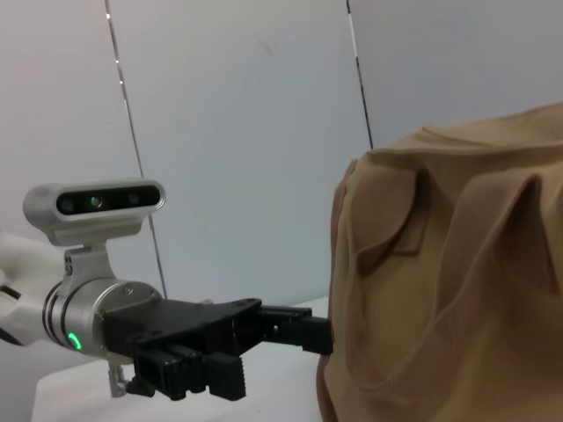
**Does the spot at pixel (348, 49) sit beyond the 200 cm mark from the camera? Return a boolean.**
False

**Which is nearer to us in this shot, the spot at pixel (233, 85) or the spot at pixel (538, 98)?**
The spot at pixel (538, 98).

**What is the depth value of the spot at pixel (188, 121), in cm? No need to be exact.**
85 cm.

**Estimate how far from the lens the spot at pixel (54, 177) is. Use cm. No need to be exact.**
80 cm.

